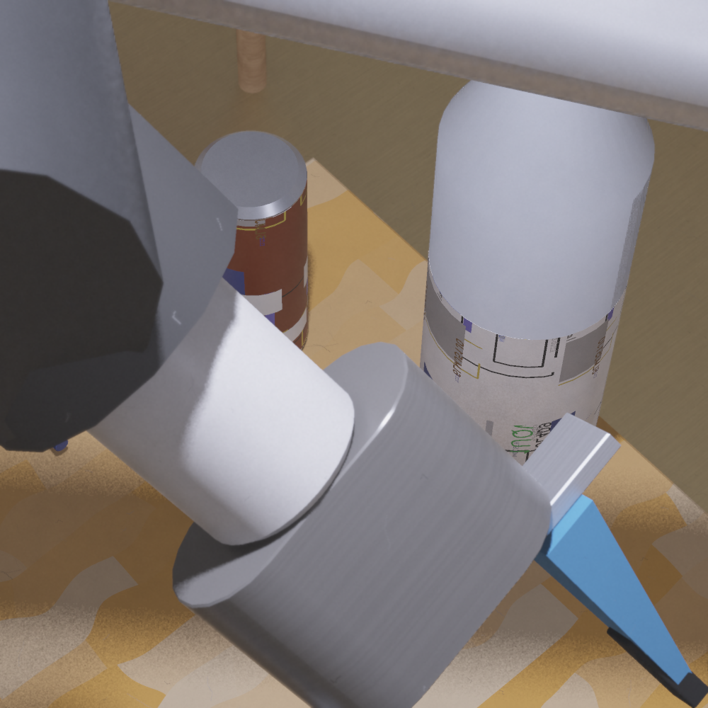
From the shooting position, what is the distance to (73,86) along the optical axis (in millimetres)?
410

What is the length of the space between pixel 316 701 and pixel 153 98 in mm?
1534

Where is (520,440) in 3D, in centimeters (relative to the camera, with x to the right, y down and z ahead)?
(7.6, 3.9, 93.0)

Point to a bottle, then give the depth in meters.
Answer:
[530,256], 0.815 meters

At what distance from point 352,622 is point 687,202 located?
4.878 feet

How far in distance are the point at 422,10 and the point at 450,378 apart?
0.398 metres

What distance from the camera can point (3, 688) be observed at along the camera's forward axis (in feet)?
3.074

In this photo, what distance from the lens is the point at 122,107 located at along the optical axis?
1.435ft

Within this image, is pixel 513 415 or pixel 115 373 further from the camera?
pixel 513 415

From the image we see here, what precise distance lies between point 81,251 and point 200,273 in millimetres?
46

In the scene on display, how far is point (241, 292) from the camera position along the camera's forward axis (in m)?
0.976

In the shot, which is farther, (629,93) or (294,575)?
(629,93)

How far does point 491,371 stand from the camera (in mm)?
888

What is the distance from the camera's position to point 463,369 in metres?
0.899

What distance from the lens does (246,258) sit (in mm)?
952

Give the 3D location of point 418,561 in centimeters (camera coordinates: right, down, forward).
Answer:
(1.6, 5.1, 50.1)

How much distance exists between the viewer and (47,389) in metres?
0.439

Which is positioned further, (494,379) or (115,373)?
(494,379)
